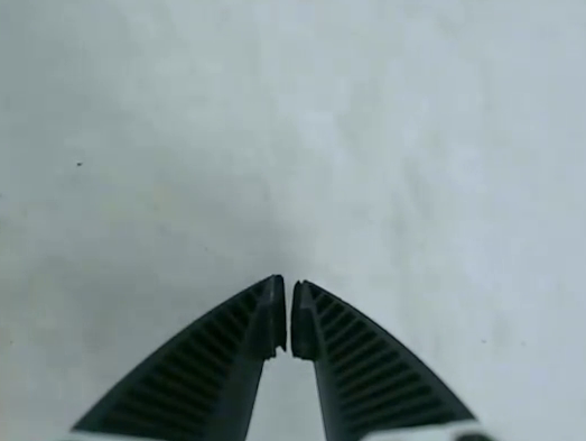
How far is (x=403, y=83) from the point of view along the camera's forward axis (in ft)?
0.36

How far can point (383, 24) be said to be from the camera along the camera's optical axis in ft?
0.35

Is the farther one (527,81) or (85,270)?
(85,270)

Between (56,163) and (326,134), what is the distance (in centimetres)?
6.4

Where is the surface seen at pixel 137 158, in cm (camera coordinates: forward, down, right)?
(12.0, -1.5, -3.7)

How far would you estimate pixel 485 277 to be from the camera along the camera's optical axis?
12.4 cm

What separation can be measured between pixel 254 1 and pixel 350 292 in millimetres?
71

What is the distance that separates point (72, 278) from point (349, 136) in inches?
3.09

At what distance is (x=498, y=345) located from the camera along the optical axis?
0.13m

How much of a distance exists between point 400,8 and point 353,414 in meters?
0.08

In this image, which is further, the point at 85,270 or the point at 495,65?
the point at 85,270

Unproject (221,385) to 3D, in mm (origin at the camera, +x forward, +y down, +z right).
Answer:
(94, 30, -13)

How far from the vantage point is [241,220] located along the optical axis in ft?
0.41

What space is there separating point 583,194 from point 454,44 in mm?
46

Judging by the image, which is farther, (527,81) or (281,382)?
(281,382)

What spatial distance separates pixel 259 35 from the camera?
0.362ft

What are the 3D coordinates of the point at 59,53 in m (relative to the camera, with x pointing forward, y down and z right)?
(0.114, -0.037, -0.052)

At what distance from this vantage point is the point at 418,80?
111mm

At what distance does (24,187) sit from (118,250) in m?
0.03

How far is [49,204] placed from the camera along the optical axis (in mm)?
125

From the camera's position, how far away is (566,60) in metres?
0.11
